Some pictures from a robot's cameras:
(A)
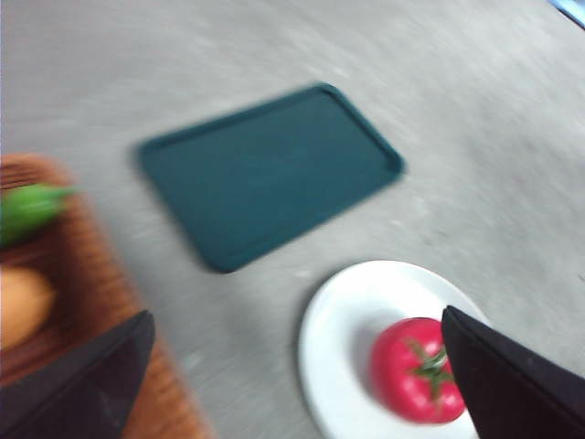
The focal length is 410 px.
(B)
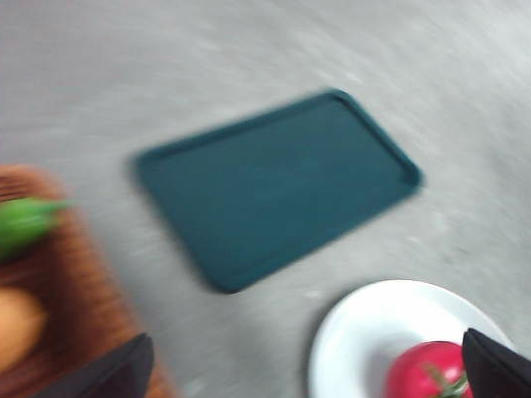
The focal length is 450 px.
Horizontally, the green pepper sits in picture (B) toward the left.
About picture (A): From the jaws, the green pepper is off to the left as seen in the photo.
